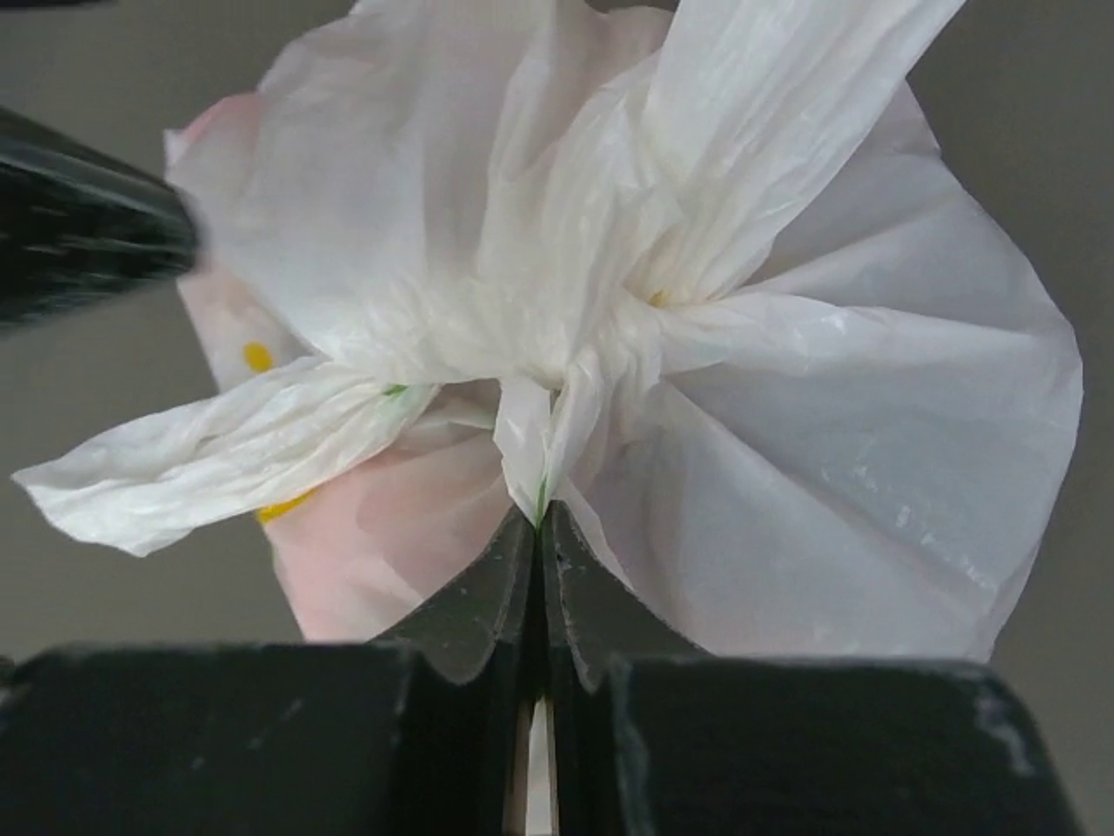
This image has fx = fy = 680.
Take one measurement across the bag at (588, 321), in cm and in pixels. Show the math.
True size: about 28.7 cm
Edges: (191, 315), (1068, 330)
Apparent size = sqrt((1068 - 191)^2 + (330 - 315)^2) = 877 px
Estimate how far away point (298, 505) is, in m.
0.172
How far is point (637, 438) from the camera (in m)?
0.178
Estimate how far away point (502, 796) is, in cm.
6.3
